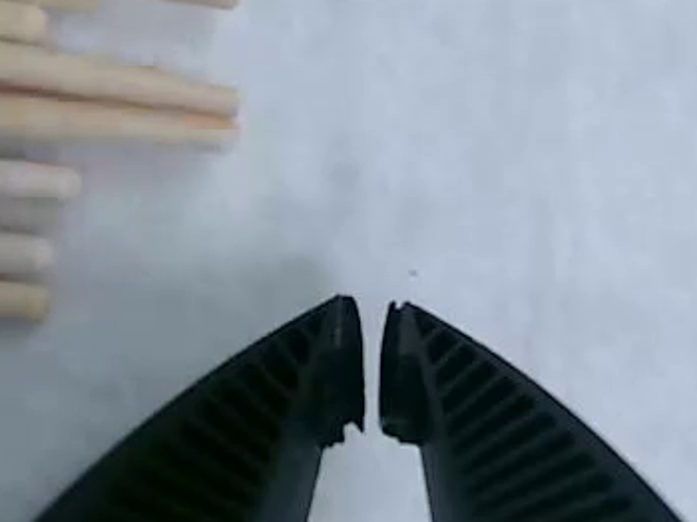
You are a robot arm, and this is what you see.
- distance from camera to pixel 218,222?
- The camera is 0.15 m from pixel 218,222.
- Distance between pixel 218,222 and pixel 411,335 please
- My estimate is 0.04 m.
- What distance separates pixel 78,279 from the camera?
- Close to 0.14 m.
- Is pixel 694,285 more than 0.13 m from where the picture was taken?
- yes
- Under 0.2 m from the camera, pixel 411,335?
- yes
